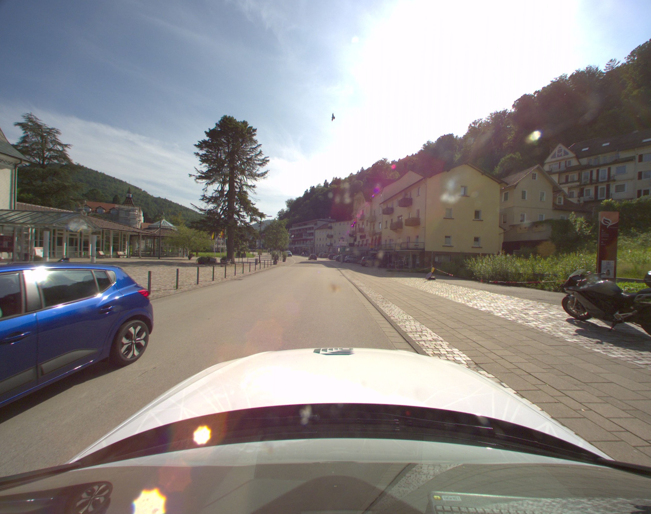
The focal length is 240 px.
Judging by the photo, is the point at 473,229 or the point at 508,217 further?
the point at 508,217

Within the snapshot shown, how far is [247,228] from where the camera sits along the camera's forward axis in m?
27.2

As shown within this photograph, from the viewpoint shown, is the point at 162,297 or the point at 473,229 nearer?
the point at 162,297

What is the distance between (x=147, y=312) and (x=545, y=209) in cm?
5116

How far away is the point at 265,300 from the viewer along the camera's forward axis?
852cm

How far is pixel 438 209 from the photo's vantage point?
32.8 metres

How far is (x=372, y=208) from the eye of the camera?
2257 inches

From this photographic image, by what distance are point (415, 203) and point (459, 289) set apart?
2710cm

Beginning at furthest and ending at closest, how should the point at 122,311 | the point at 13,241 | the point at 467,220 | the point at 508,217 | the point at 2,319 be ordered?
the point at 508,217 → the point at 467,220 → the point at 13,241 → the point at 122,311 → the point at 2,319

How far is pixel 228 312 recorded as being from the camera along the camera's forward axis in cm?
665

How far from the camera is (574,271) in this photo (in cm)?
564

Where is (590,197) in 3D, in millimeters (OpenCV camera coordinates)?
(48573, -10702, 45385)

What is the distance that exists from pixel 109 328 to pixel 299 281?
11927 millimetres

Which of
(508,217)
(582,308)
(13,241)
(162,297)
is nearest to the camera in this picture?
(162,297)

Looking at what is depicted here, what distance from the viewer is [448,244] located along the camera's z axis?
3320 centimetres

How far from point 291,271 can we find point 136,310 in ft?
62.4

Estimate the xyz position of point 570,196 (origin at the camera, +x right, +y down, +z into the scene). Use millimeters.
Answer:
(39068, -9477, 39631)

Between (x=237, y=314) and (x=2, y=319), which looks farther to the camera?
(x=237, y=314)

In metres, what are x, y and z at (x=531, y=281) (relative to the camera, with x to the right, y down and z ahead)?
(11.82, 1.48, 14.27)

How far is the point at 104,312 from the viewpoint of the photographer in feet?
10.2

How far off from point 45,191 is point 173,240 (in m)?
21.3

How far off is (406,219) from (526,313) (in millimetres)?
33375

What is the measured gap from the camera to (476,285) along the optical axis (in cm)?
1326
